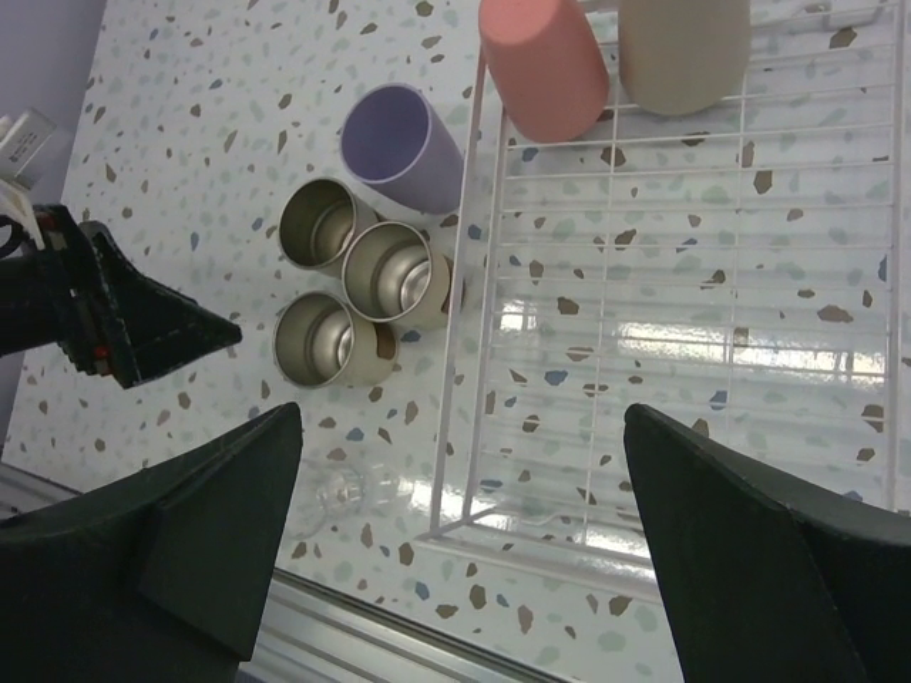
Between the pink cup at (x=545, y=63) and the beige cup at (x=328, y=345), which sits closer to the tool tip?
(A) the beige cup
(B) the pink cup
(B) the pink cup
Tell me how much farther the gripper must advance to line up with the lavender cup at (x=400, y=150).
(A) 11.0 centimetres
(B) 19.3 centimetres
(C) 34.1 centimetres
(C) 34.1 centimetres
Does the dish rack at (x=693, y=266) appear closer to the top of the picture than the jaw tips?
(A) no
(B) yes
(B) yes
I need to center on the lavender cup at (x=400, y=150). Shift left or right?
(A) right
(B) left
(B) left
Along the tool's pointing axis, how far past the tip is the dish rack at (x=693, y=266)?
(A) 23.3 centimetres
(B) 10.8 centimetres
(A) 23.3 centimetres
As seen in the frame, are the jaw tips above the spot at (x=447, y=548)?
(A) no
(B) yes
(B) yes
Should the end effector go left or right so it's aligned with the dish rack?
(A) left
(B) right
(B) right
